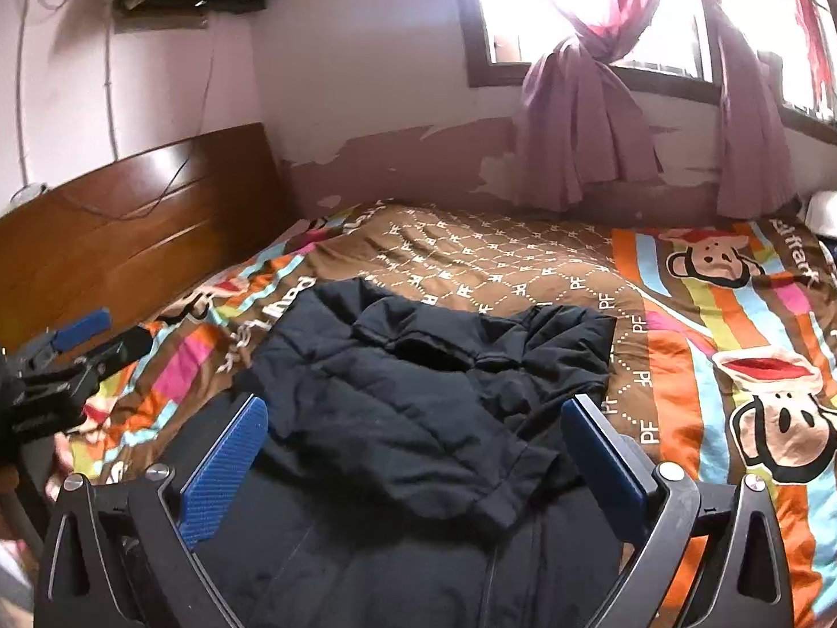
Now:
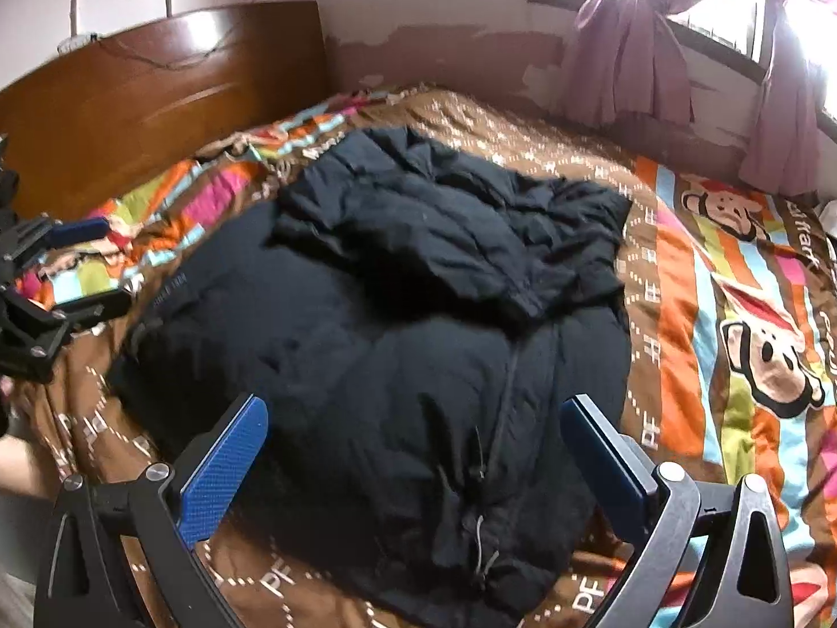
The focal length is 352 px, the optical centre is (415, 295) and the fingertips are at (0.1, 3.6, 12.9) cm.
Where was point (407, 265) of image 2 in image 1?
[365, 487]
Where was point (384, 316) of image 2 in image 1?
[350, 535]
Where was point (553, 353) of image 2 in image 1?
[535, 556]
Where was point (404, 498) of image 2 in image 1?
out of view
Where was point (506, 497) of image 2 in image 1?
out of view
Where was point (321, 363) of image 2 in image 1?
[294, 593]
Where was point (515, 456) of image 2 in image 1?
out of view
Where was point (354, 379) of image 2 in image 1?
[327, 614]
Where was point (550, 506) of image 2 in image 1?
out of view
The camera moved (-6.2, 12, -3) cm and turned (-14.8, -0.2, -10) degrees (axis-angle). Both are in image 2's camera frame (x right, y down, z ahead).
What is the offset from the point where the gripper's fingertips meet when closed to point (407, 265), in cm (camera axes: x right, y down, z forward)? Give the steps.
Match in image 1: (365, 487)
Lens distortion: too large to triangulate
Depth by eye ≈ 35.7 cm
Right of the camera = (x - centre x) × depth / focal length = (407 - 415) × 35.7 / 352 = -0.8 cm
Down from the camera = (y - centre y) × depth / focal length = (265 - 295) × 35.7 / 352 = -3.0 cm
From the fingertips = (right, down, depth) - fingertips = (-0.8, -3.0, 35.7) - (0.1, 3.6, 12.9) = (-0.9, -6.6, 22.8) cm
Would closing now pinch that exact spot? no
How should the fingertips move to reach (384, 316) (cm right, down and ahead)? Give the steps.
Match in image 1: (350, 535)
Lens distortion: too large to triangulate
Depth by eye ≈ 35.2 cm
Right of the camera = (x - centre x) × depth / focal length = (384 - 415) × 35.2 / 352 = -3.1 cm
Down from the camera = (y - centre y) × depth / focal length = (316 - 295) × 35.2 / 352 = 2.1 cm
From the fingertips = (right, down, depth) - fingertips = (-3.1, 2.1, 35.2) - (0.1, 3.6, 12.9) = (-3.2, -1.5, 22.3) cm
Would closing now pinch that exact spot? no
